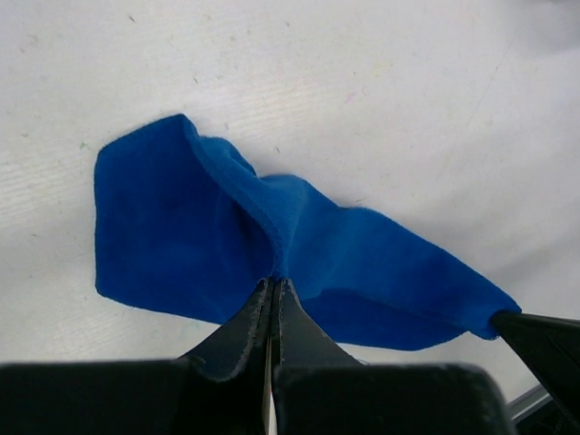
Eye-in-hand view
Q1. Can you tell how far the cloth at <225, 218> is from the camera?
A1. 0.267 m

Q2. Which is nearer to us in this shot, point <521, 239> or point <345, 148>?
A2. point <345, 148>

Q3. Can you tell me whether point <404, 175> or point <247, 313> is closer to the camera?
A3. point <247, 313>

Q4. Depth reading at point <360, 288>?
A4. 0.296 m

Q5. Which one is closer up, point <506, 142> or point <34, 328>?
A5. point <34, 328>

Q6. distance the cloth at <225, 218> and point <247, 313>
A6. 0.170 m

